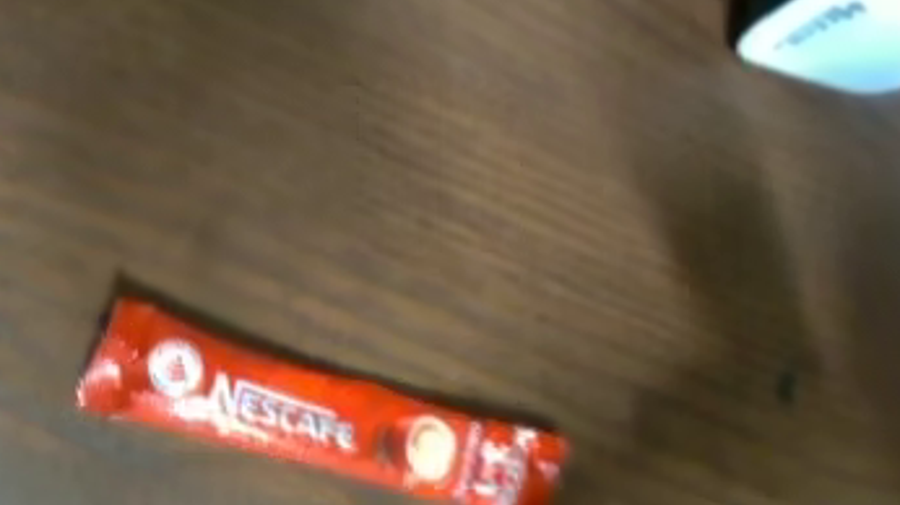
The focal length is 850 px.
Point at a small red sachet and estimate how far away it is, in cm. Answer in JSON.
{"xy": [175, 378], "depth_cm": 24.3}
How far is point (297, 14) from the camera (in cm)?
26.0
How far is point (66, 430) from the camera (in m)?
0.24
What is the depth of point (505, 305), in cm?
29.0
